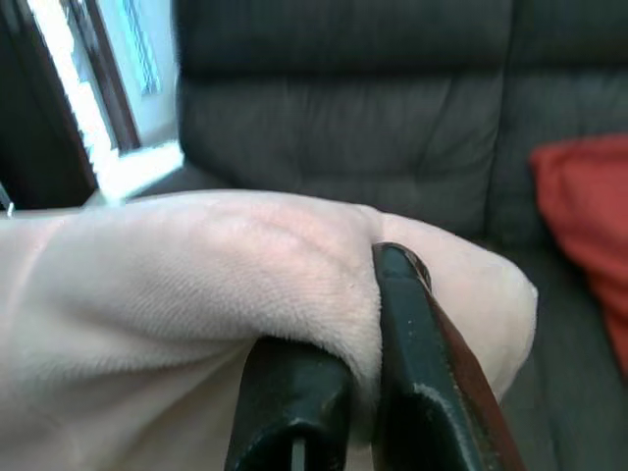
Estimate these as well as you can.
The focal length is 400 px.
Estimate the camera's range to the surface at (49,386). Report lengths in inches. ~3.1 in
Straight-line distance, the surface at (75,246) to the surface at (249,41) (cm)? ~80.4 cm
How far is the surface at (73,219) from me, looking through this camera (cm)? ~9.3 cm
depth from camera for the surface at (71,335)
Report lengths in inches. ~3.0 in
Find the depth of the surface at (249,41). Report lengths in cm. ~79.0 cm
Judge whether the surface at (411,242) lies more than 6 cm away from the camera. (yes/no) yes
